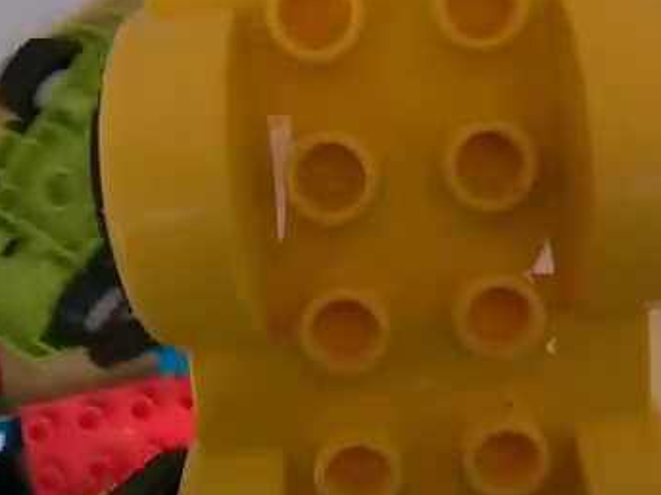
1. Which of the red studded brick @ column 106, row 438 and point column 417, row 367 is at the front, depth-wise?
Should be point column 417, row 367.
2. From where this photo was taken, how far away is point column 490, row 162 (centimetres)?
About 7.3 centimetres.
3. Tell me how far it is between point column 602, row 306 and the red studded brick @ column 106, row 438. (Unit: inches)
It's about 8.2 inches.
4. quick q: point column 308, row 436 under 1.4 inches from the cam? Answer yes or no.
No.
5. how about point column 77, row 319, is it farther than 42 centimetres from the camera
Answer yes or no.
No.
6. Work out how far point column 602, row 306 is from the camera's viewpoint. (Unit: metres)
0.073 metres or so.
